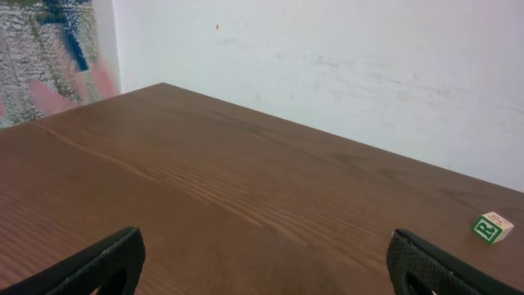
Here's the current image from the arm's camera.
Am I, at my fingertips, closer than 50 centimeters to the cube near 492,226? yes
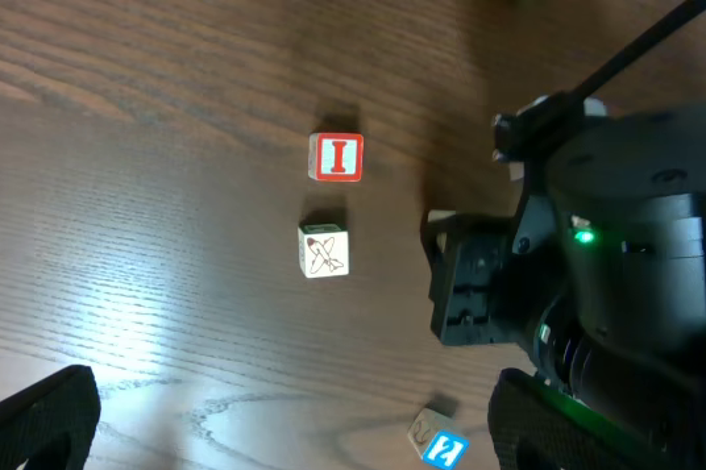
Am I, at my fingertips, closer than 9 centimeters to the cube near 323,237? no
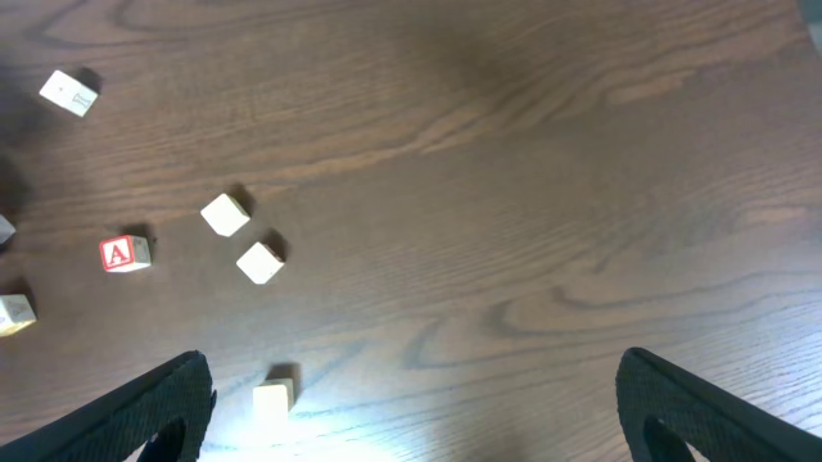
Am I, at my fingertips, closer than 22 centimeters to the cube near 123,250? no
